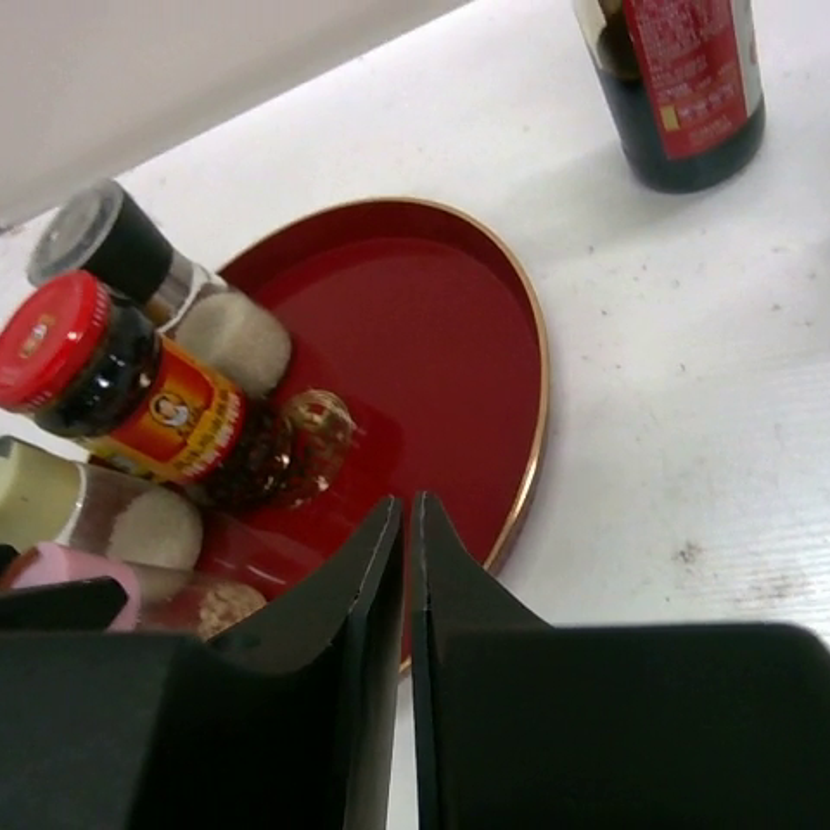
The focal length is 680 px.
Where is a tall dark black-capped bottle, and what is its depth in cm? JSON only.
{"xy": [676, 64], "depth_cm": 26.6}
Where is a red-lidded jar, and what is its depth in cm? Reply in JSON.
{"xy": [80, 362], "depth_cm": 26.4}
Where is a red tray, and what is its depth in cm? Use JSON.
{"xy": [412, 315], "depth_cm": 37.2}
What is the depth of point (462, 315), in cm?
35.3
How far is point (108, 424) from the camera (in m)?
0.29
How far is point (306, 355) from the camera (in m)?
0.40
